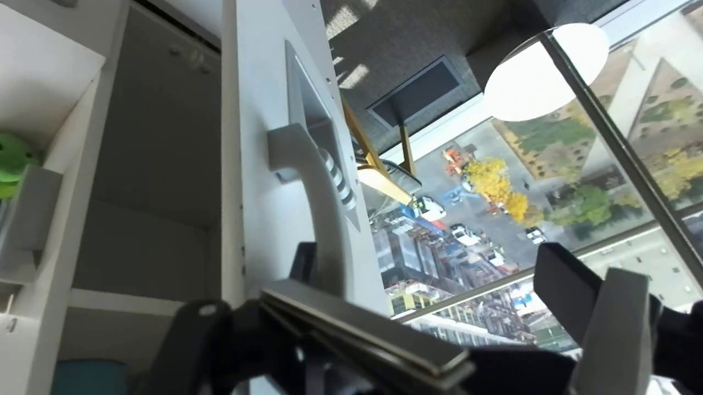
- distance from camera to the surface at (397, 59)? A rough figure will do. Tell me briefly.
- Approximately 1.7 metres.
- How much is the distance from the surface at (144, 153) to the surface at (397, 59)? A rough figure will do. Tell me briefly.
- About 1.4 metres apart.
- closer one? the surface at (141, 312) / the surface at (541, 164)
Tell me briefly.
- The surface at (141, 312).
- How far back from the lens is the surface at (657, 117)? A rough figure will do. Tell me briefly.
- Close to 1.8 metres.
- What is the distance between the camera and the surface at (556, 204)? A rough figure will do. Tell me briefly.
- Close to 2.0 metres.
